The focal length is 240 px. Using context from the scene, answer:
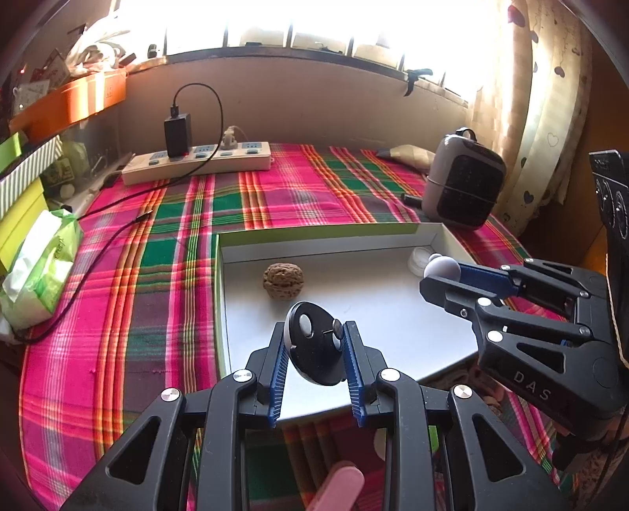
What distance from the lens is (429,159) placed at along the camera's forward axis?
0.439m

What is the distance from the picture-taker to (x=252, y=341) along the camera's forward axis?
6.42 inches

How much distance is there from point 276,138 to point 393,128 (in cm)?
29.9

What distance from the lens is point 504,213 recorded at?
725 millimetres

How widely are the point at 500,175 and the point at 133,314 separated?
45.2cm

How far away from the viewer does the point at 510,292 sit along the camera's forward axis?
11.5 centimetres

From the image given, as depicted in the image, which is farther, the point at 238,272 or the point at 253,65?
the point at 253,65

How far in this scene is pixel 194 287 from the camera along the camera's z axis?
18.7cm

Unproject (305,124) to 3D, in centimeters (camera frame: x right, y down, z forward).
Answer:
(-2.0, -32.9, 48.9)

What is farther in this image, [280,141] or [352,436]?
[280,141]

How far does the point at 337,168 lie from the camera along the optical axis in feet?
1.318

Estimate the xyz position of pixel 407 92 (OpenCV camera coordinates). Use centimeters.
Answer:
(23.1, -43.2, 45.2)

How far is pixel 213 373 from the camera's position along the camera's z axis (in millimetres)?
142

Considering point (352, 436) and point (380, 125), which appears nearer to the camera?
point (352, 436)

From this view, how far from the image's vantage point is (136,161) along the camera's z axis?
0.302 meters

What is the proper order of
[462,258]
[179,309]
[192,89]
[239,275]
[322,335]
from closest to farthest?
1. [322,335]
2. [179,309]
3. [239,275]
4. [462,258]
5. [192,89]

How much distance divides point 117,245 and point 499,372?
0.329 metres

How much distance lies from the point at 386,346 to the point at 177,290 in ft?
0.583

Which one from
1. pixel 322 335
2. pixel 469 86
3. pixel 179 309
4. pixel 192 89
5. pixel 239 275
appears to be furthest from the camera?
pixel 469 86

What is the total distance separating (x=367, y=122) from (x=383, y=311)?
50.7 cm

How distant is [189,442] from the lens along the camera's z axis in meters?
0.058

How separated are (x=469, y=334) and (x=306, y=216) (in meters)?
0.219

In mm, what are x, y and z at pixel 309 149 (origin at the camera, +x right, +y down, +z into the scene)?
(-10, -240, 451)
